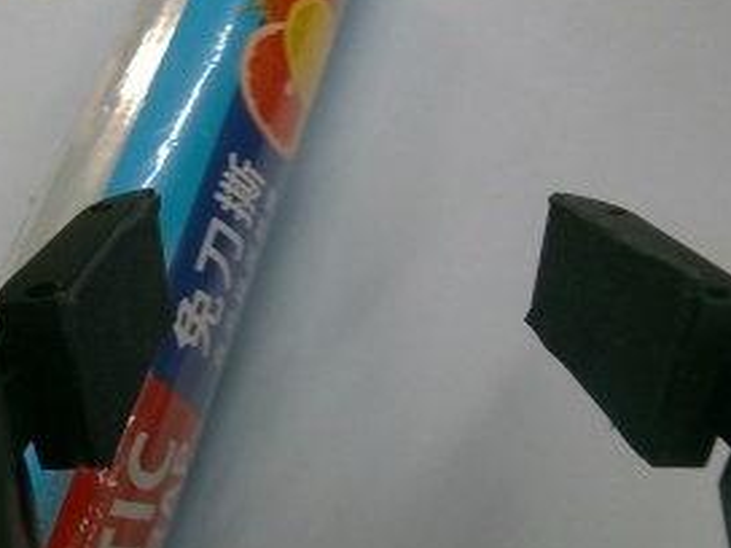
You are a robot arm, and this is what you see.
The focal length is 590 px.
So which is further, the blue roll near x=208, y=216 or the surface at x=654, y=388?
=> blue roll near x=208, y=216
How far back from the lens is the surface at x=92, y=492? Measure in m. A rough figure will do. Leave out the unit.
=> 0.11
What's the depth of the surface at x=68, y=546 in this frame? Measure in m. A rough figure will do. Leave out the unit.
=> 0.10
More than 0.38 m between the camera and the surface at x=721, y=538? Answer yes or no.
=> No.
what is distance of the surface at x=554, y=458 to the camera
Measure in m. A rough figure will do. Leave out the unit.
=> 0.18
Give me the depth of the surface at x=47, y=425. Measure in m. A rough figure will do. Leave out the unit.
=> 0.08
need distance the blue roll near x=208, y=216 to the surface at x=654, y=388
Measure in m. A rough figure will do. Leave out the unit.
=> 0.10
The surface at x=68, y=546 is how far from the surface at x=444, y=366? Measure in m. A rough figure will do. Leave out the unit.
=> 0.12
